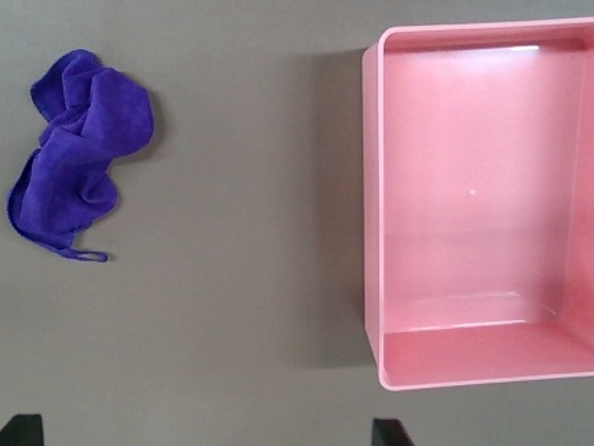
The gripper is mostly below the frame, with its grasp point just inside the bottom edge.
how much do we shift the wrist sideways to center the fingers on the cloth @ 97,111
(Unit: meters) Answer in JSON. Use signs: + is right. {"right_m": -0.121}
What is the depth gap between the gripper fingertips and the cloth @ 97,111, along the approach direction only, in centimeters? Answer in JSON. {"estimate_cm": 34.5}
